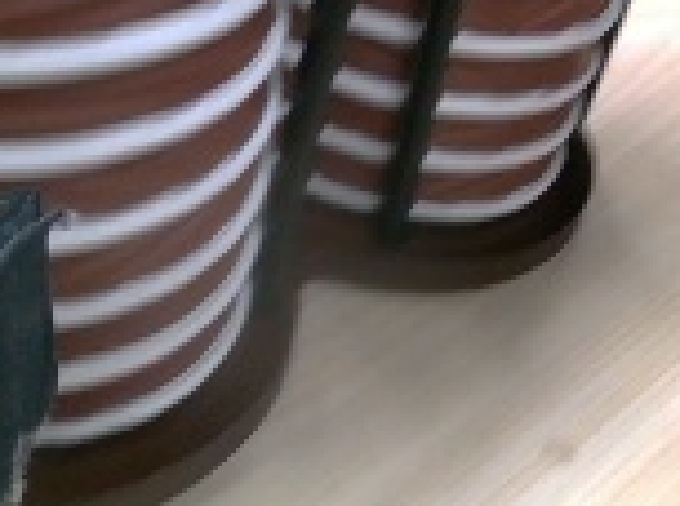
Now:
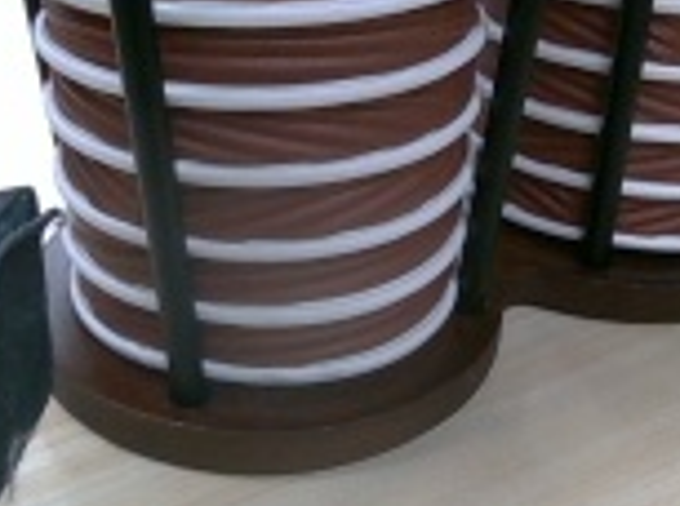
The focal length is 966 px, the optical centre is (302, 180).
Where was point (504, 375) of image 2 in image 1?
[304, 372]
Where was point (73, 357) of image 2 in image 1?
out of view
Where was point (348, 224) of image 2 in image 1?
[131, 277]
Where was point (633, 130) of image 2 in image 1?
[439, 107]
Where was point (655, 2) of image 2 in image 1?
out of view
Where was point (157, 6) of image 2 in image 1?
out of view
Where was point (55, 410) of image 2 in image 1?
out of view
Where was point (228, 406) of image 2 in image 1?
out of view
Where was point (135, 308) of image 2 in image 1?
out of view
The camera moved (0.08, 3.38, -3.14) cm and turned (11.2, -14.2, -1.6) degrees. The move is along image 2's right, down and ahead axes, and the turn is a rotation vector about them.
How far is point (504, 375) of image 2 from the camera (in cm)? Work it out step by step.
Same point in image 1: (304, 372)
Lens distortion: small
Corrected for the turn = (304, 372) rotated by (-11.2, 14.2, 1.6) degrees = (548, 593)
Parallax in y = 593 − 375 = 218 px
Pixels from centre = 593 − 180 = 413 px
Depth = (focal length × move down − pixels from centre × move ahead) / parallax = (966 × 3.38 − 413 × (-3.14)) / 218 = (3265.08 − (-1296.82)) / 218 = 4561.9 / 218 = 20.9 cm
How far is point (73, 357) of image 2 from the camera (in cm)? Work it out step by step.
Same point in image 1: out of view, so can't triangulate
Depth by eye ≈ 19.3 cm
